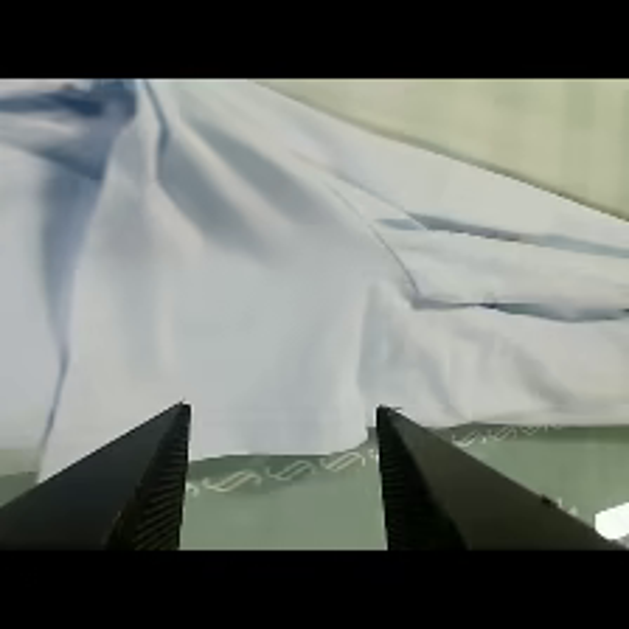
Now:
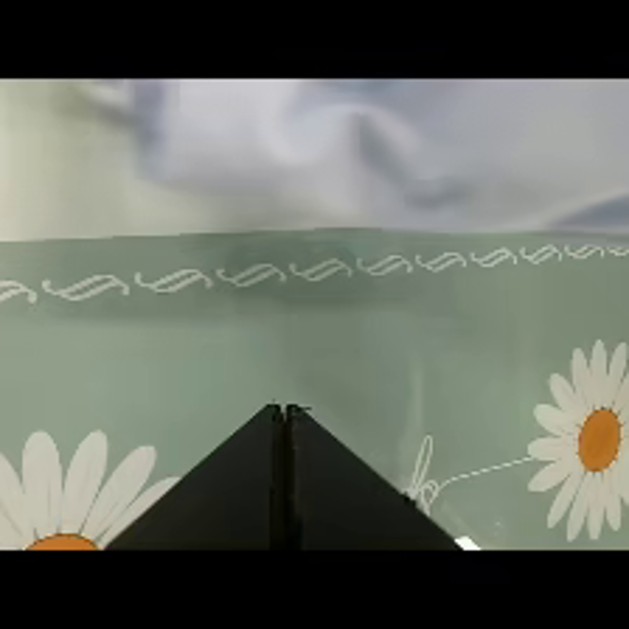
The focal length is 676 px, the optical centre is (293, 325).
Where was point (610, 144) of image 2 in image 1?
[559, 346]
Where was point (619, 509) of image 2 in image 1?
out of view
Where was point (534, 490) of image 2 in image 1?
out of view
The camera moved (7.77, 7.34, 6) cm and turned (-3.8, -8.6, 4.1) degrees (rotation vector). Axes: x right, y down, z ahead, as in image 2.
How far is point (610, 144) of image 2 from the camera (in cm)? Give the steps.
Same point in image 1: (559, 346)
Lens distortion: small
Without the rotation = (559, 346) rotated by (3.8, 8.6, -4.1) degrees = (684, 277)
Parallax in y = 277 − 144 = 133 px
Pixels from centre = 277 − 325 = -48 px
Depth = (focal length × move down − pixels from centre × move ahead) ÷ parallax = (676 × 7.34 − (-48) × 6) ÷ 133 = (4961.84 − (-288)) ÷ 133 = 5249.84 ÷ 133 = 39.5 cm
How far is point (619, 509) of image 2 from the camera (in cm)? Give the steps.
Same point in image 1: out of view, so can't triangulate
Depth by eye ≈ 41.9 cm
